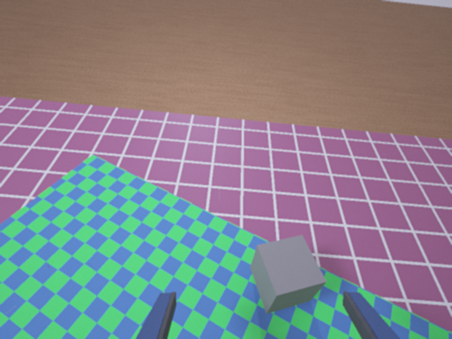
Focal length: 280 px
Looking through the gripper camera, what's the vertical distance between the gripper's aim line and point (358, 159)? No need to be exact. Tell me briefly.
Target offset 0.04 metres up.
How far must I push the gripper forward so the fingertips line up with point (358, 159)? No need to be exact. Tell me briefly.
0.19 metres or so.
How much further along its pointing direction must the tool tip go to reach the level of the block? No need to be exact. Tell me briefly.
Around 0.03 metres to go.
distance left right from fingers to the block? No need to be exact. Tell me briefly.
0.02 metres right to line up with the block.
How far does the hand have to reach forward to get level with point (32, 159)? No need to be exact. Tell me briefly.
Roughly 0.14 metres.
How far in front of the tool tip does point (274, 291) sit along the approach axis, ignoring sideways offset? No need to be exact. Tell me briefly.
Approximately 0.02 metres.
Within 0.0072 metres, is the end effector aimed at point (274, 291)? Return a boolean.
false
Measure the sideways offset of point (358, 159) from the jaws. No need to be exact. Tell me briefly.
0.13 metres right to line up with point (358, 159).
